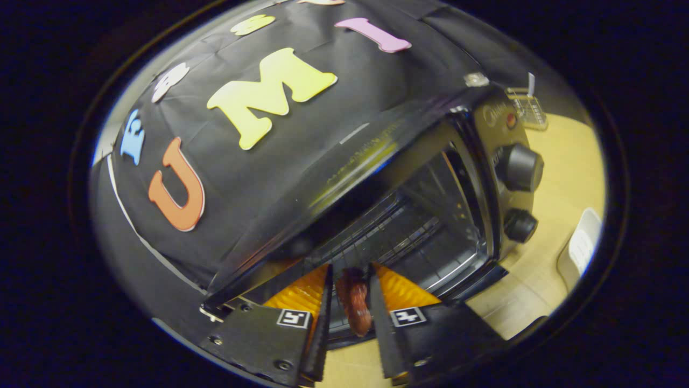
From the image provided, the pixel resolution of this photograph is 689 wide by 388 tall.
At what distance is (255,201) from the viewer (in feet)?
1.42

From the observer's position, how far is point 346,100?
0.39 m

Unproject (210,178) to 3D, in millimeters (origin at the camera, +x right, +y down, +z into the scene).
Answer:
(-403, -69, 390)

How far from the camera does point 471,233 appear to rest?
13.1cm

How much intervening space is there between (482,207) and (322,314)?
0.13 meters

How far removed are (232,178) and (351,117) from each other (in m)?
0.38

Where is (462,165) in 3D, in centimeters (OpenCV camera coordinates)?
(6.8, -2.3, 8.4)

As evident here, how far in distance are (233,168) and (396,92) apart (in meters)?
0.53

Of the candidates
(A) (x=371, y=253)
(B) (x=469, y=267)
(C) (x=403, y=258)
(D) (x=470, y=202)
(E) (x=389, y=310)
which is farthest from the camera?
(A) (x=371, y=253)

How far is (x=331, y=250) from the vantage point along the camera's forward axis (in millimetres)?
325

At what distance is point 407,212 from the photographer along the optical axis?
272mm

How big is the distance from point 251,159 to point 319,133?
0.653 ft

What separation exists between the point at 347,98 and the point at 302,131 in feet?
0.53

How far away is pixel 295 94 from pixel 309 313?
502 mm

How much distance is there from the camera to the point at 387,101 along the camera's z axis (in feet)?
1.31

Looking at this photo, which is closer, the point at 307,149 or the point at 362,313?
the point at 362,313

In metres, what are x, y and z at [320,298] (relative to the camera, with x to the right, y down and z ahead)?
(-0.016, 0.068, 0.087)

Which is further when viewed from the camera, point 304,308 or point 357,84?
point 357,84

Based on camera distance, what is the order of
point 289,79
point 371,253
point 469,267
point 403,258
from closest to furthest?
point 469,267 < point 403,258 < point 371,253 < point 289,79

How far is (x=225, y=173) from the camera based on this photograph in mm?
397

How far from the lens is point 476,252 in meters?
0.14

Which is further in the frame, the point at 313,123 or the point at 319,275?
the point at 313,123

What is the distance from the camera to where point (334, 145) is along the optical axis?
16.57 inches
